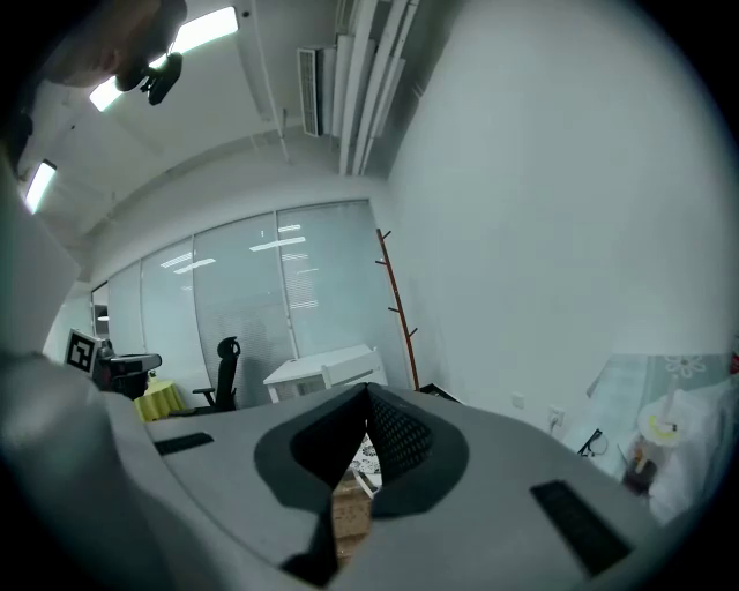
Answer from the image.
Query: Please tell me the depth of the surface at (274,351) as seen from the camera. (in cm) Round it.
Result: It's 155 cm away.
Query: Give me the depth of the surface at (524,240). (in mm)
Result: Its depth is about 642 mm.
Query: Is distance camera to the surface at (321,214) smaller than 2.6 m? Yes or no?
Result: yes
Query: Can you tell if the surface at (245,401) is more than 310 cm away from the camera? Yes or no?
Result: no
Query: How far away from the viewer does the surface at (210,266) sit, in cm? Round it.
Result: It's roughly 149 cm from the lens.
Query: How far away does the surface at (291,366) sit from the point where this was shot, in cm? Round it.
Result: Close to 131 cm.
